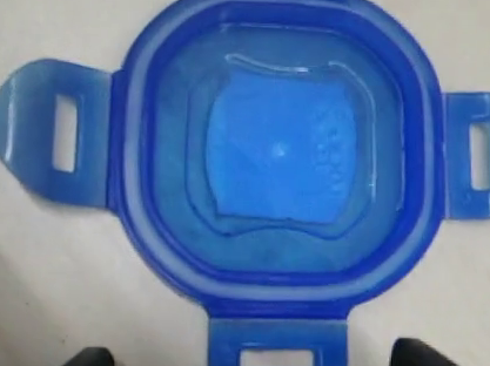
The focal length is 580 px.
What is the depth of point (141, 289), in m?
0.141
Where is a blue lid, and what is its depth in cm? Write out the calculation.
Position in the image: (275, 143)
Edge pixels: (150, 263), (393, 20)
Size in the image = sqrt((393 - 150)^2 + (263 - 20)^2) = 344 px
Physical size: about 9.1 cm
Distance from the camera = focal length * physical size / size in the image = 580 * 9.1 / 344 = 15.3 cm
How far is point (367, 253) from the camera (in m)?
0.147
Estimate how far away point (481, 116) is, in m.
0.158
